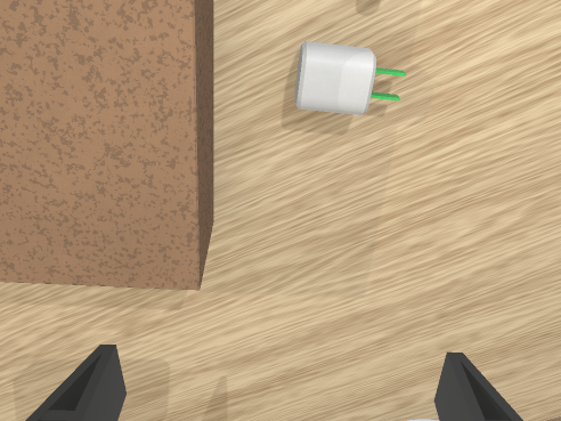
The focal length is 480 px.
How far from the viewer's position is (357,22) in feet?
0.808

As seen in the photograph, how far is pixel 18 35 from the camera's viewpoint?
0.181 meters

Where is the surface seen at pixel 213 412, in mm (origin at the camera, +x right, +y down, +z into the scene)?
(-54, 163, 392)

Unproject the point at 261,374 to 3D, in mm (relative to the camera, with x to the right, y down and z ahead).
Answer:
(-14, 126, 372)

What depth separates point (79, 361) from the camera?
0.361m

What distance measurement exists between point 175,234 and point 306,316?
0.492 feet

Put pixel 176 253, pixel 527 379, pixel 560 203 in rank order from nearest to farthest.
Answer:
pixel 176 253
pixel 560 203
pixel 527 379

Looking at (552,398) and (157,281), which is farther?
(552,398)

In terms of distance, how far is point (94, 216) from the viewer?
22.0 cm

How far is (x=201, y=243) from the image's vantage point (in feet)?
0.782

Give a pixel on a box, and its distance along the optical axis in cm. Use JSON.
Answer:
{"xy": [103, 137], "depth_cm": 20.2}

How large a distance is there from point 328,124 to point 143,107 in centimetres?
11.4

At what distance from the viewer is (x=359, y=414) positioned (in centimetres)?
39.7

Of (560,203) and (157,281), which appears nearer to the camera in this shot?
(157,281)

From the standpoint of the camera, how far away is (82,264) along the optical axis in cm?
23.3

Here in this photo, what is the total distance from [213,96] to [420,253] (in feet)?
0.545

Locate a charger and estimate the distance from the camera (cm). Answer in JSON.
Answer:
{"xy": [338, 78], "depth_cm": 23.4}

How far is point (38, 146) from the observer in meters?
0.203

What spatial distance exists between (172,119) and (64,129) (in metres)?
0.045
